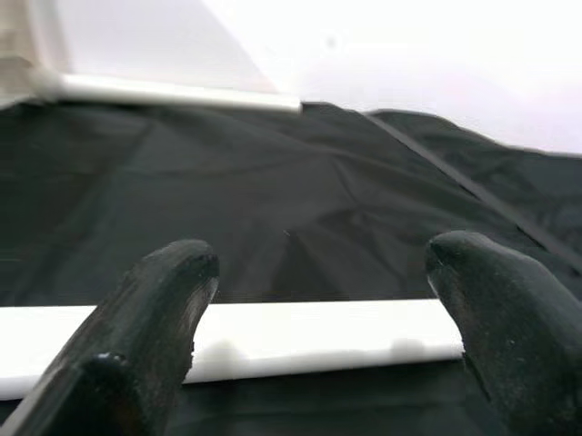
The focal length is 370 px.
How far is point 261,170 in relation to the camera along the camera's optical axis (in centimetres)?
35.5

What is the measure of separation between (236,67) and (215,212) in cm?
41.3

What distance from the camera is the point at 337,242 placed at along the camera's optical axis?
249mm

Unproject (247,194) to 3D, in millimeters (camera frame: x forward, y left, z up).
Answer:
(302, 35, 14)

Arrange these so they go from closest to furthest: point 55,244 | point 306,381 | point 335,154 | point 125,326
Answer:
point 125,326 < point 306,381 < point 55,244 < point 335,154

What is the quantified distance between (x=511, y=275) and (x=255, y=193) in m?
0.25

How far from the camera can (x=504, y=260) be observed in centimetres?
7.5

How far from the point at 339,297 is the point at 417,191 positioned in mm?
169

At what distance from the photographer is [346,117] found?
59.8 cm

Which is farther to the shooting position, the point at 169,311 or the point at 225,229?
the point at 225,229

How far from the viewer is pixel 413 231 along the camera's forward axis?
27.2 cm

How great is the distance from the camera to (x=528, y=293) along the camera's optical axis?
66 mm

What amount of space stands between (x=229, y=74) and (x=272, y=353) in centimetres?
54.7

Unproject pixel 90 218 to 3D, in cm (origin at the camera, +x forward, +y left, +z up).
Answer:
(24.9, 13.5, -0.4)

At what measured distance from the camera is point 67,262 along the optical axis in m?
0.20

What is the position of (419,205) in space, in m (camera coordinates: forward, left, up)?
(0.309, -0.108, 0.005)

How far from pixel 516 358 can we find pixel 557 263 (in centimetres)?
23.2

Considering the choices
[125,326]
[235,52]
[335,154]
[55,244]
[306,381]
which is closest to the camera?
[125,326]

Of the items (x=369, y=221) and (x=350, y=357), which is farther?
(x=369, y=221)

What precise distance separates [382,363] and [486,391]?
8.6 cm

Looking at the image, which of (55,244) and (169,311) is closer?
(169,311)

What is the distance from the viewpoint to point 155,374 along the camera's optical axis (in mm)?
63

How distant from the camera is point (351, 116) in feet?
1.97
